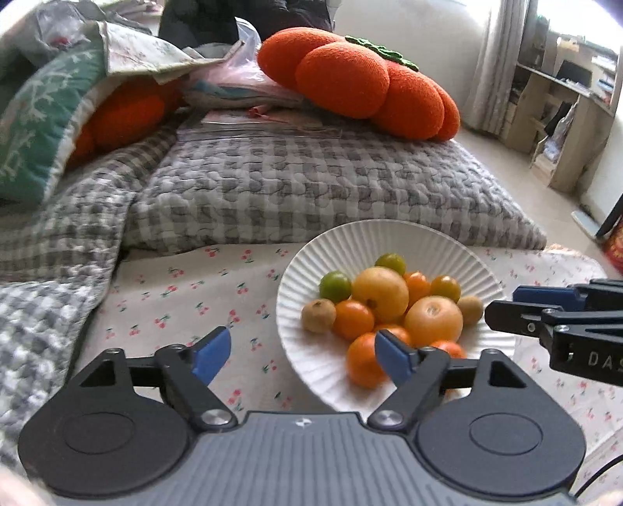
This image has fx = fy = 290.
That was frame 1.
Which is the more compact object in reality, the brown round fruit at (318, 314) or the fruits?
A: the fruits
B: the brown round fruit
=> B
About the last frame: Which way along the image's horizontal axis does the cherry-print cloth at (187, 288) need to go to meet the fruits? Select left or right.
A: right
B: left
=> A
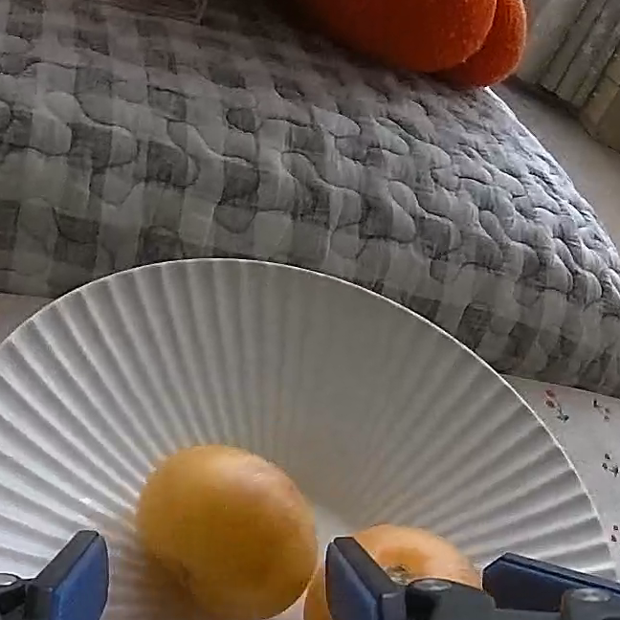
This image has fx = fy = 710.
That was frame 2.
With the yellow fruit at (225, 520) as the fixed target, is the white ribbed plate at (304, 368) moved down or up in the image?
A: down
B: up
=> A
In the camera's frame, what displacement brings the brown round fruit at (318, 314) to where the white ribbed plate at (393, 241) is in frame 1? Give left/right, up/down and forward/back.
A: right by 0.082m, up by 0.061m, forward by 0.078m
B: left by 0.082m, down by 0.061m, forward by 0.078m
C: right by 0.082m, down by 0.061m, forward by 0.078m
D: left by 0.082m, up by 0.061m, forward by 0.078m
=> A
